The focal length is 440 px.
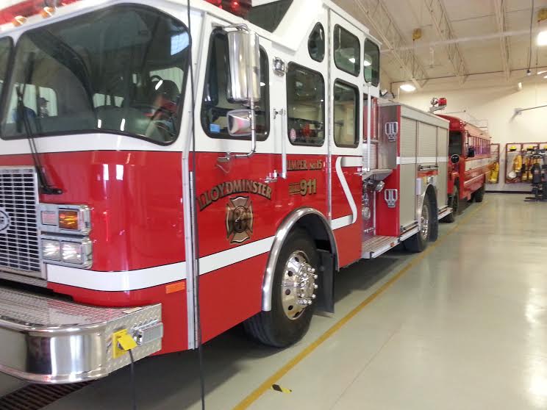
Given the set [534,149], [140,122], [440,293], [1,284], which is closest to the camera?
[140,122]

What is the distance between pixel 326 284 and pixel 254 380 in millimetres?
1158

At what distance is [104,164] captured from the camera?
2.13 metres

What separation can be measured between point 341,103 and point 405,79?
59.6 feet

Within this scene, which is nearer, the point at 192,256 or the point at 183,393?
the point at 192,256

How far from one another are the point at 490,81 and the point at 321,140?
18915 mm

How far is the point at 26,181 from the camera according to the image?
2387mm

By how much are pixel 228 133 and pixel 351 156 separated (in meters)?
1.97

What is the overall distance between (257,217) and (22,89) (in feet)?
5.39

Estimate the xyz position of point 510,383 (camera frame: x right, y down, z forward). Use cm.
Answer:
(168, 127, 314)

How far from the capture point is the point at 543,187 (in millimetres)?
15648

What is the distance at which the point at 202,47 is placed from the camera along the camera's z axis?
245 centimetres

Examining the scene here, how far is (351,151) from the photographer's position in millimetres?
4402

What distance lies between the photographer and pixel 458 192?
1114 cm

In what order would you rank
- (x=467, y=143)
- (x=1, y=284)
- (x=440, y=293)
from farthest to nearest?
(x=467, y=143) > (x=440, y=293) > (x=1, y=284)

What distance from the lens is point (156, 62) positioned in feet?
7.68

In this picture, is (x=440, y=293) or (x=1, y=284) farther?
(x=440, y=293)

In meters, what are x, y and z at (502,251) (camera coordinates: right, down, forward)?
(3.83, 0.78, 7.40)

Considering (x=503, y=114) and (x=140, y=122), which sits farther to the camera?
(x=503, y=114)

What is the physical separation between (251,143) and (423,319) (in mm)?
2737

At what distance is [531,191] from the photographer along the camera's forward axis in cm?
1880

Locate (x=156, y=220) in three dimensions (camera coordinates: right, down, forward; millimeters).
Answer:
(-601, 77, 2271)

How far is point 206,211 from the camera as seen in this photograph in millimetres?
2555
